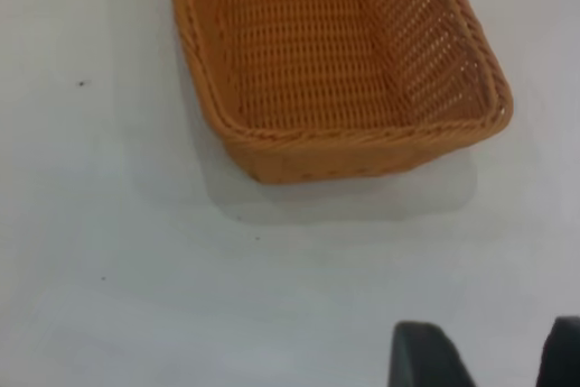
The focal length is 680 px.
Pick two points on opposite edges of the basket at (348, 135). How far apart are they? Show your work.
Real size ≈ 19.7 cm
Edges: (185, 59), (483, 34)
Apparent size = √((483 − 185)² + (59 − 34)²) = 299 px
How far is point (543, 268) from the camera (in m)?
0.467
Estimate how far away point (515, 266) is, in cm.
46.7
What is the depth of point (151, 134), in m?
0.511
